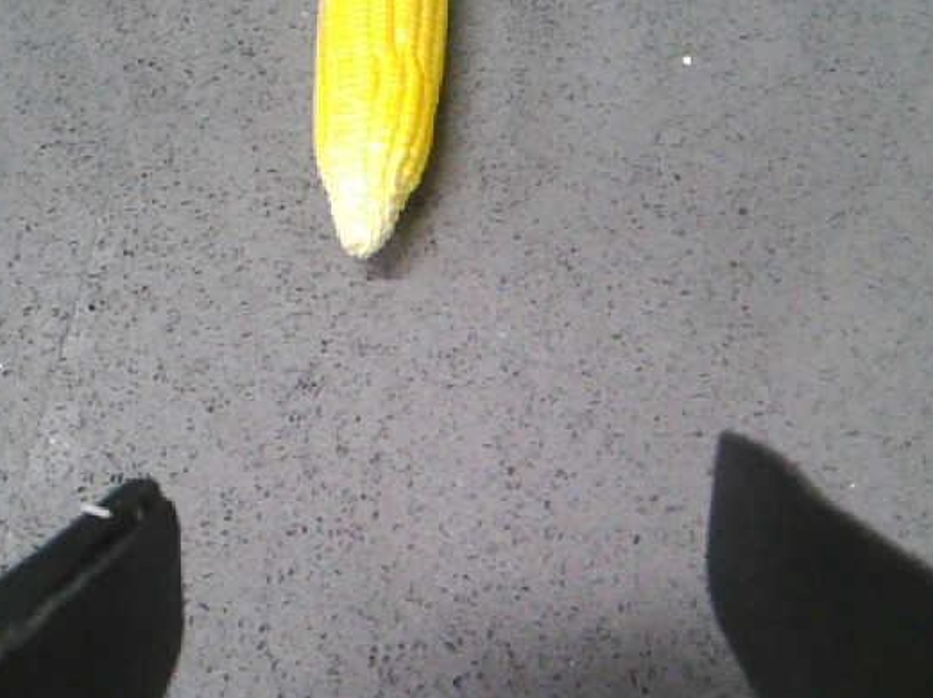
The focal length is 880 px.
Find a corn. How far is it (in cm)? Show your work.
Pixel: (380, 38)
Endpoints: (316, 66), (441, 75)
Apparent size = sqrt((441 - 316)^2 + (75 - 66)^2) = 125 px
Actual size: about 4.6 cm
Depth = focal length * actual size / apparent size = 880 * 4.6 / 125 = 32.4 cm
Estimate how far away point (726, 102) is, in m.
0.35
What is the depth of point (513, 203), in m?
0.33
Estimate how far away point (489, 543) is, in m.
0.26
